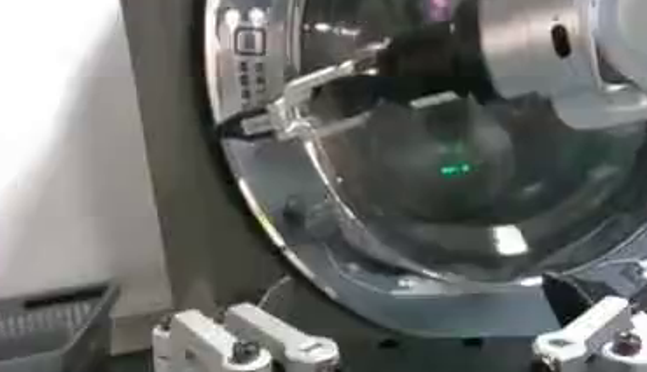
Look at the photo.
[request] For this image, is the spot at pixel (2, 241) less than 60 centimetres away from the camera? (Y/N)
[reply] N.
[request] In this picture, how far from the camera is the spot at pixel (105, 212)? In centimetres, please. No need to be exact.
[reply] 133 centimetres.
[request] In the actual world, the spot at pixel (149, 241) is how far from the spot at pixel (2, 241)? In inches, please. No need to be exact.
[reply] 12 inches.
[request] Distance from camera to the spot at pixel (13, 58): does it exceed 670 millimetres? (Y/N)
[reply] Y.
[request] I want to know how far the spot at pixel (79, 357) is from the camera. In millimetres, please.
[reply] 948 millimetres.
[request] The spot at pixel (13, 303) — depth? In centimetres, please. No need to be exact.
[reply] 117 centimetres.
